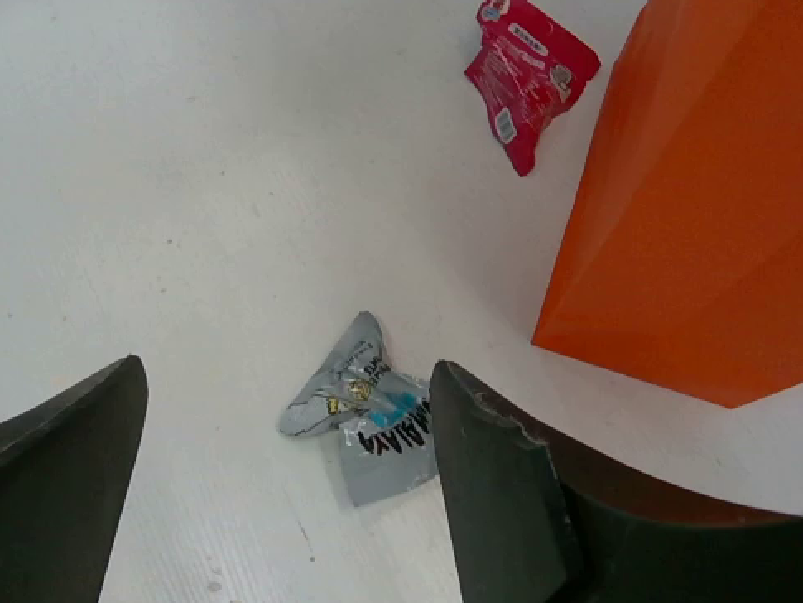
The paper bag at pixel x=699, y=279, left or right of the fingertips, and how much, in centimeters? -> 14.9cm to the right.
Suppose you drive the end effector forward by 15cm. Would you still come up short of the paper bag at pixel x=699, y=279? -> No.
